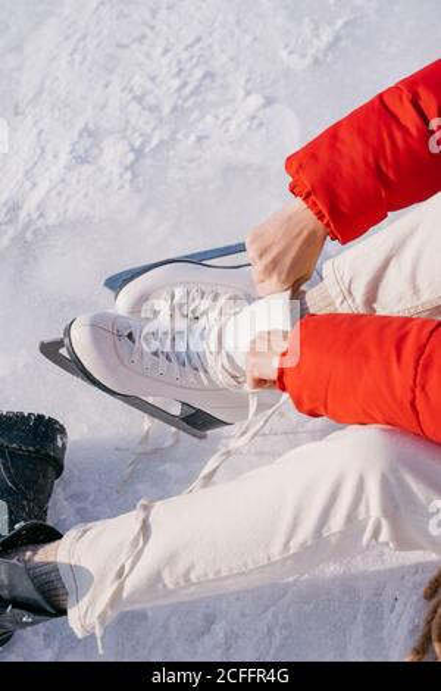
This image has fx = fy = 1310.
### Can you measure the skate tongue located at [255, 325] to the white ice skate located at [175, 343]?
About 0.13 m.

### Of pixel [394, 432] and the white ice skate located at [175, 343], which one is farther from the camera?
The white ice skate located at [175, 343].

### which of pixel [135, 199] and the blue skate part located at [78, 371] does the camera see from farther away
Pixel [135, 199].

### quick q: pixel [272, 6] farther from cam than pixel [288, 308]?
Yes.

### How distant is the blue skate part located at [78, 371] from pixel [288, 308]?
About 0.30 m.

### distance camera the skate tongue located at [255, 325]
About 1.50 m.

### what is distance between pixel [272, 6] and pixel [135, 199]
About 0.42 m.

